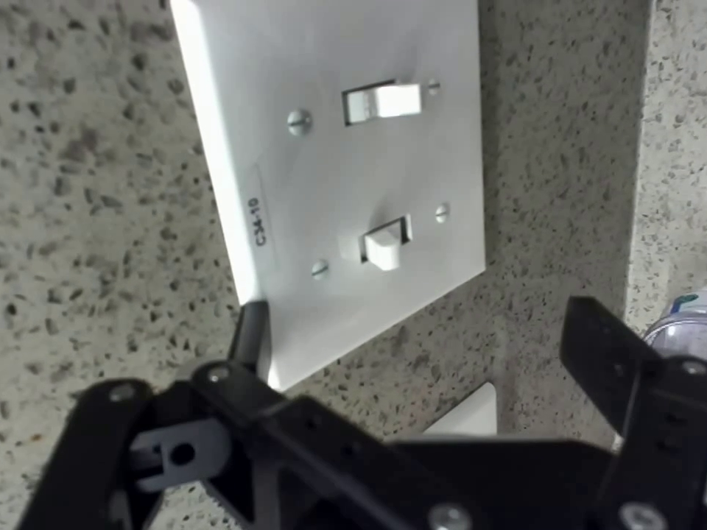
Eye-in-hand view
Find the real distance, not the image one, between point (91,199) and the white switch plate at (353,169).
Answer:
around 78 mm
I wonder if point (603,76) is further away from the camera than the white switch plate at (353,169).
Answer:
yes
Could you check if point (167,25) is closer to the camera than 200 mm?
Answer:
yes
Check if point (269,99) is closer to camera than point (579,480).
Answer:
no
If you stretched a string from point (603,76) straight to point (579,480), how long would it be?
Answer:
around 240 mm
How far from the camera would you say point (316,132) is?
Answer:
around 155 mm
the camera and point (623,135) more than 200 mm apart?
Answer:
yes
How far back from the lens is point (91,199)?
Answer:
around 120 mm
